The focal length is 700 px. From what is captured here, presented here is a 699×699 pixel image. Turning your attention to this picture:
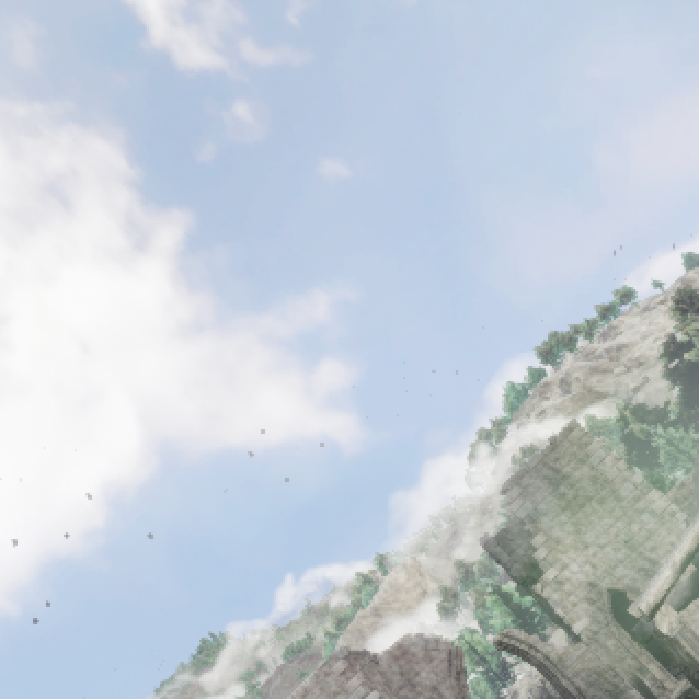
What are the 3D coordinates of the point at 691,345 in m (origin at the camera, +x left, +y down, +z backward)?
(-29.74, 0.14, -60.66)

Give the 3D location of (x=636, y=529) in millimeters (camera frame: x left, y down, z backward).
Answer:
(-10918, 6948, -25414)

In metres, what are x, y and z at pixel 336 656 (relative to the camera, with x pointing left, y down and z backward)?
(0.51, 12.27, -26.14)

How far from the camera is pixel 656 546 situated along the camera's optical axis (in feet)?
81.7

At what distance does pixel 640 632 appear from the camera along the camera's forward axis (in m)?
19.4

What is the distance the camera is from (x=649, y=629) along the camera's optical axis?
1624cm

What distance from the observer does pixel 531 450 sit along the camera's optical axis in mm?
72684

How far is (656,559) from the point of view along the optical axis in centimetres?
2468

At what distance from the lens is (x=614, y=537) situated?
1004 inches

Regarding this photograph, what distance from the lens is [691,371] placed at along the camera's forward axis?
197ft

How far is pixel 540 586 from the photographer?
25424 millimetres

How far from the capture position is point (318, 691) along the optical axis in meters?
25.7
